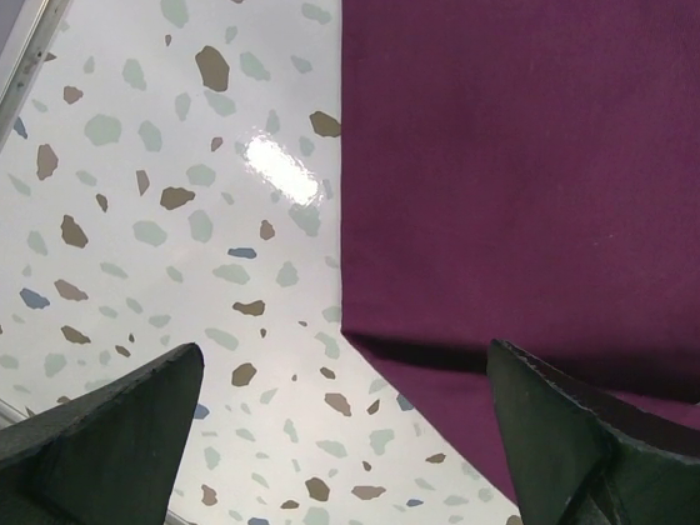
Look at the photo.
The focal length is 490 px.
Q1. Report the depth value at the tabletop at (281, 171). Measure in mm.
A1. 254 millimetres

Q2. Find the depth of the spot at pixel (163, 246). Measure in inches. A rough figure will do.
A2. 11 inches

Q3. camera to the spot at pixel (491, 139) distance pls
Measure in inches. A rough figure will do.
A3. 9 inches

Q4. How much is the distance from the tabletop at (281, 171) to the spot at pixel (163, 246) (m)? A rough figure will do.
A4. 0.08 metres

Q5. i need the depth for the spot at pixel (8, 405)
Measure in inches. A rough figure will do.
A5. 13 inches

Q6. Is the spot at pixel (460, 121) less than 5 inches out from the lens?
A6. no

